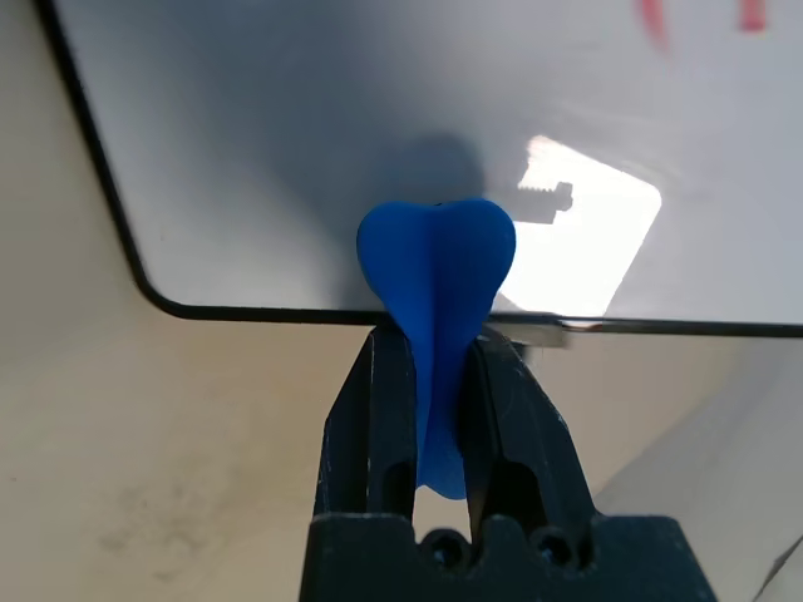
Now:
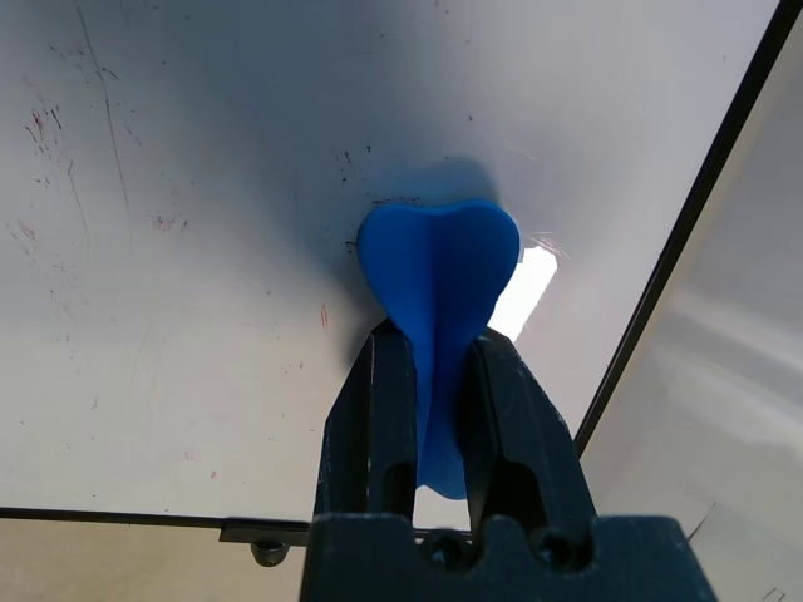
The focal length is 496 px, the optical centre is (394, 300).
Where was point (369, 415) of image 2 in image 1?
on the gripper
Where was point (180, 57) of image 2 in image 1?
out of view
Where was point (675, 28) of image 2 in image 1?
out of view
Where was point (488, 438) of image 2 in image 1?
on the gripper
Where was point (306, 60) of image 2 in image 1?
out of view
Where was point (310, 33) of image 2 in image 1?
out of view
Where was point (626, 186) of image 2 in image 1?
out of view
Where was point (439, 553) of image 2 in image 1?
on the gripper
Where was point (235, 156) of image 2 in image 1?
out of view
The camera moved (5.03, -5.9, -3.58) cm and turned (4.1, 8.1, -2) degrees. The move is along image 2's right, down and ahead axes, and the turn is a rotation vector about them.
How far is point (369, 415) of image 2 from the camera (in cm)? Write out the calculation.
Same point in image 1: it moves with the camera, so can't triangulate
Depth ~ 8.6 cm
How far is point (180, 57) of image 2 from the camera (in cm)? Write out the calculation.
Same point in image 1: out of view, so can't triangulate
Depth ~ 10.0 cm
